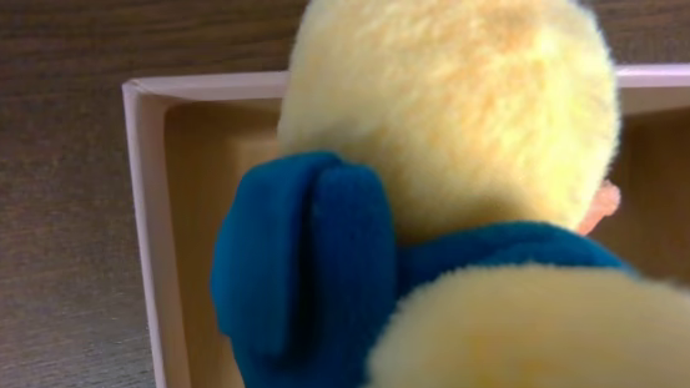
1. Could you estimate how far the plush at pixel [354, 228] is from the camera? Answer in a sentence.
From the lens, the plush at pixel [354, 228] is about 6.1 centimetres away.
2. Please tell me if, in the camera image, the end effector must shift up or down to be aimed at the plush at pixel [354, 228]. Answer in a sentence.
Going by the hand-eye camera, the hand must shift toward the plush at pixel [354, 228] up.
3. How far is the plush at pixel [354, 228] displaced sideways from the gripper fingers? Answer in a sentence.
Laterally, the plush at pixel [354, 228] lies away from the gripper tips by 0.3 centimetres left.
